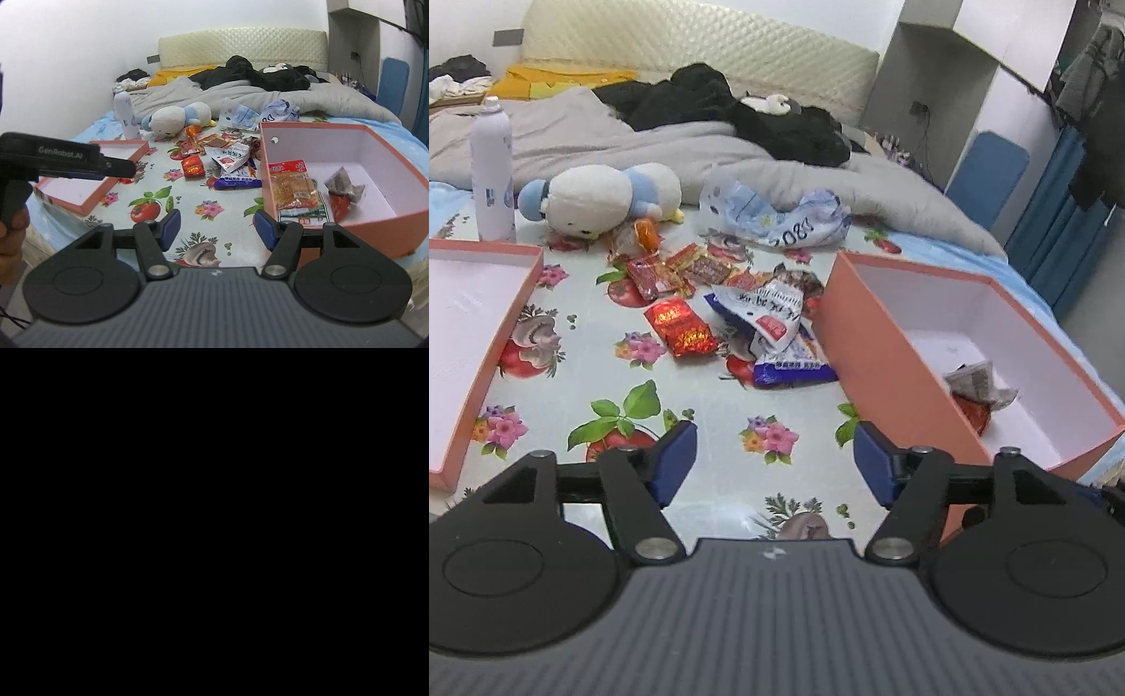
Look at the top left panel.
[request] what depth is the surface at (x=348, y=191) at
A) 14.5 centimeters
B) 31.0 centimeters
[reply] B) 31.0 centimeters
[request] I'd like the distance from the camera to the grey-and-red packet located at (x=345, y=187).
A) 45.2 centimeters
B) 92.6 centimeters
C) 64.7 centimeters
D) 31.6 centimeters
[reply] D) 31.6 centimeters
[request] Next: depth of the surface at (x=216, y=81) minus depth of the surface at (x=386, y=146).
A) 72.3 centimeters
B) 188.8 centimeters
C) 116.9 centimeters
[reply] A) 72.3 centimeters
